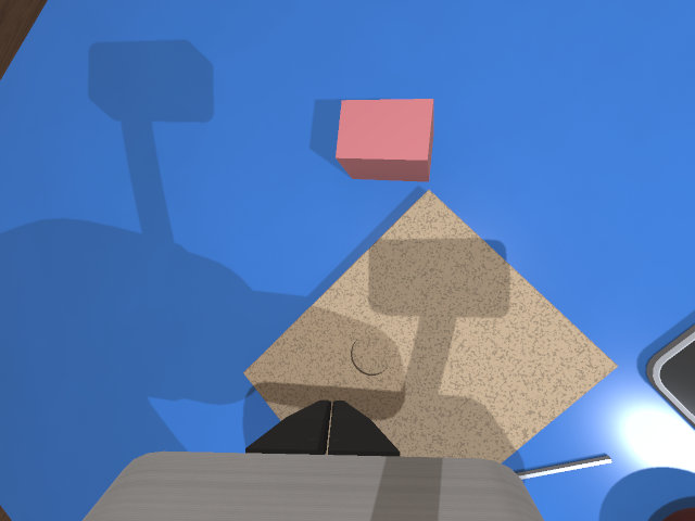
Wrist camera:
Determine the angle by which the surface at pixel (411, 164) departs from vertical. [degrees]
1°

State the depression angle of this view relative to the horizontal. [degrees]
76°

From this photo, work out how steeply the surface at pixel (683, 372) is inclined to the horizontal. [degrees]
0°

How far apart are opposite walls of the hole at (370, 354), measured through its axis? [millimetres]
22 mm

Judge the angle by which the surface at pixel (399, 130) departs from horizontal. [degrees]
0°

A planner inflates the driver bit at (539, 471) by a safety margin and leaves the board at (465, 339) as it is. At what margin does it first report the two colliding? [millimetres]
7 mm

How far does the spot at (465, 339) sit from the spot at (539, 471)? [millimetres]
73 mm

